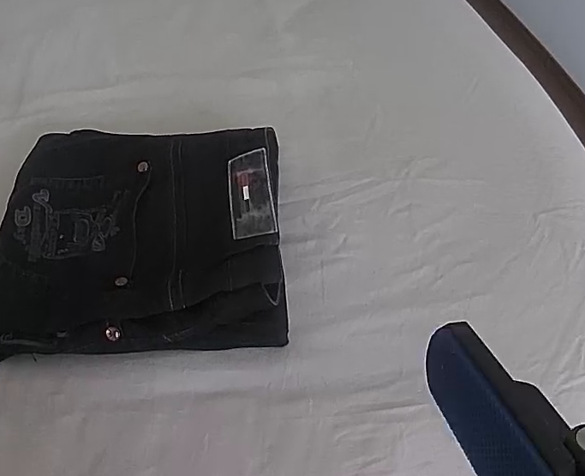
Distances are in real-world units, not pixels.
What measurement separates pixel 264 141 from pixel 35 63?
1.346ft

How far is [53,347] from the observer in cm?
40.6

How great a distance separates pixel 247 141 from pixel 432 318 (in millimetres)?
255

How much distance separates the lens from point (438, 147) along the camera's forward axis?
591 millimetres

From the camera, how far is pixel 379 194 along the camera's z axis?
0.54 m

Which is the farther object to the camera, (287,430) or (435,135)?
(435,135)

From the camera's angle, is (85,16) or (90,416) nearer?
(90,416)

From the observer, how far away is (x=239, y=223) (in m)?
0.47

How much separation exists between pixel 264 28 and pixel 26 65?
0.36m

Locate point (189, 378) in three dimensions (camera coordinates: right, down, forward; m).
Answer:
(-0.081, 0.115, 0.415)

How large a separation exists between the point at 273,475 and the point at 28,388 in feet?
0.70

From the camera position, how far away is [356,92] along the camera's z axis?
65.0cm

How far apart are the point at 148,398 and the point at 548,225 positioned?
1.399 feet

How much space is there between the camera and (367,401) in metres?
0.41

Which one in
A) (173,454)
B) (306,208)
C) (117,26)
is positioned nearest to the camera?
(173,454)

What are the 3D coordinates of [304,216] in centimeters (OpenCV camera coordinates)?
(1.2, -2.1, 52.0)

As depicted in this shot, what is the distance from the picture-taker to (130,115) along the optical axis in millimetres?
602

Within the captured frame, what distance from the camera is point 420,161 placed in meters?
0.57

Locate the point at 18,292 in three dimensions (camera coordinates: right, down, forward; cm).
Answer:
(-24.1, 5.3, 42.6)

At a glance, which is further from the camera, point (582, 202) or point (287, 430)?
point (582, 202)

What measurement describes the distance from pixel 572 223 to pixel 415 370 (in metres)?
0.25

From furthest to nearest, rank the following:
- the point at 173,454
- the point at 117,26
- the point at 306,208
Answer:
the point at 117,26, the point at 306,208, the point at 173,454

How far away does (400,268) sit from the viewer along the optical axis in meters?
0.48
